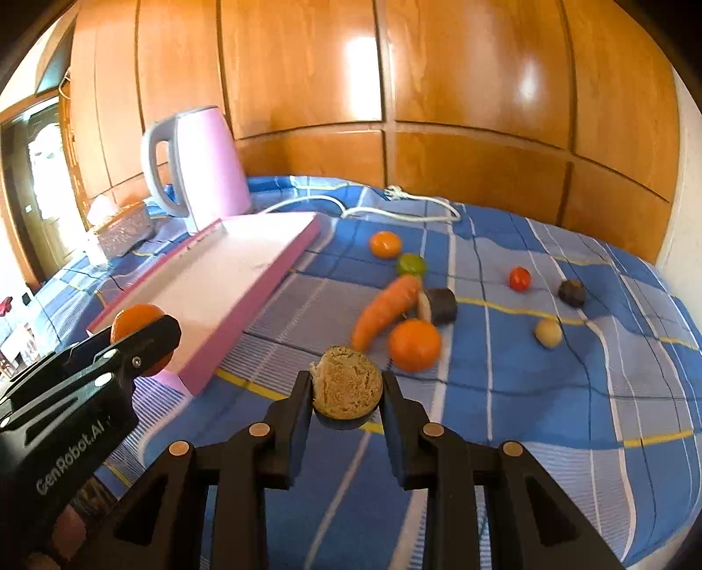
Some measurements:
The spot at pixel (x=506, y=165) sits 40.8 centimetres from the camera.
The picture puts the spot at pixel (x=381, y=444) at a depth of 14.8 centimetres.
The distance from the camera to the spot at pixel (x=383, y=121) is 44.2 centimetres.
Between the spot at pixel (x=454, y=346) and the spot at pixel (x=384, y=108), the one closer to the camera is the spot at pixel (x=454, y=346).
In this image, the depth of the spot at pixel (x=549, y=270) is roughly 29.5 centimetres.
